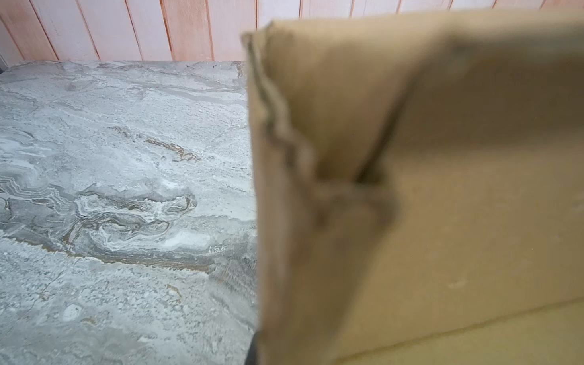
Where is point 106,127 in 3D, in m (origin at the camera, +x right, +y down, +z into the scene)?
(-0.213, -0.058, 0.292)

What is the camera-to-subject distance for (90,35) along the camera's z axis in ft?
1.31

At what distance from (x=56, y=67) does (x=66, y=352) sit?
421 mm

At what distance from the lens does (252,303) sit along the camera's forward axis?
17.1 cm

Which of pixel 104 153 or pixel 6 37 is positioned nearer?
pixel 104 153

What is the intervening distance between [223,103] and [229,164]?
116 mm

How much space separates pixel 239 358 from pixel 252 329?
0.02m

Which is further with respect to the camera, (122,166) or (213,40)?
(213,40)

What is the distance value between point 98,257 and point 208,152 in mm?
132

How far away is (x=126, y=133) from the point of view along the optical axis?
0.946 ft

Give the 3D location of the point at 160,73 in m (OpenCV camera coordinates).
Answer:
(-0.197, -0.151, 0.390)

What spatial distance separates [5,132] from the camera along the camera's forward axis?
27.6cm

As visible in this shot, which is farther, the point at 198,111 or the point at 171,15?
the point at 171,15

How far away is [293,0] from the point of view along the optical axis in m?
0.40

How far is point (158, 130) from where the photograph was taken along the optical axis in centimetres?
29.5

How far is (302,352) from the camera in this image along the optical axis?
0.287 ft

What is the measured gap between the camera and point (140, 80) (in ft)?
1.23

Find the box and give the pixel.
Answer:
[476, 214]
